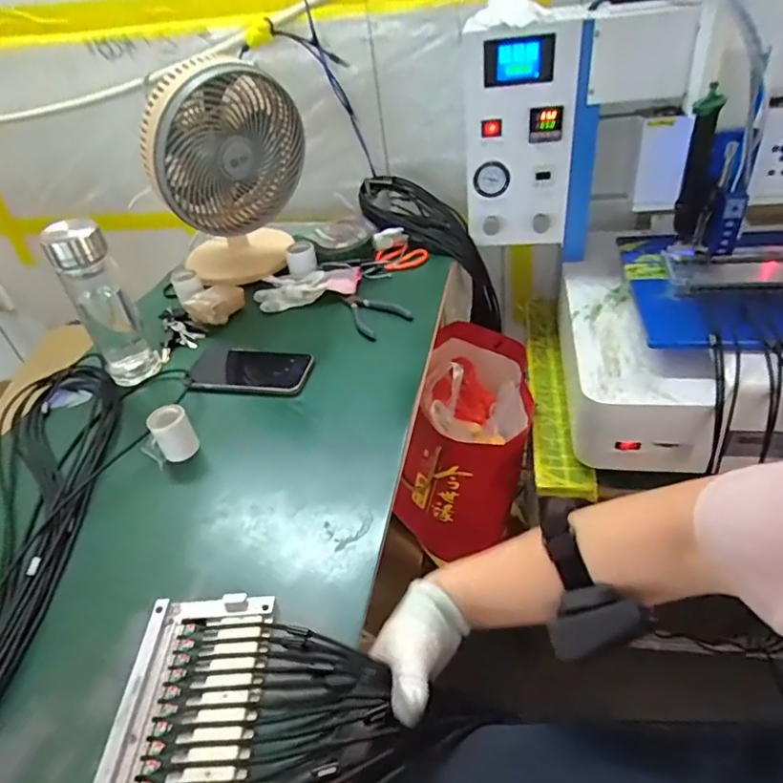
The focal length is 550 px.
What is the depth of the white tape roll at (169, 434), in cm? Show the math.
Opposite edges: (159, 407), (188, 460)
True size ≈ 6.7 cm
Apparent size = sqrt((188 - 159)^2 + (460 - 407)^2) = 60 px
Distance = focal length * true size / apparent size = 550 * 6.7 / 60 = 61.4 cm
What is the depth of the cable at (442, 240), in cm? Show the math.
Opposite edges: (360, 188), (501, 327)
True size ≈ 35.2 cm
Apparent size = sqrt((501 - 360)^2 + (327 - 188)^2) = 198 px
Distance = focal length * true size / apparent size = 550 * 35.2 / 198 = 97.8 cm
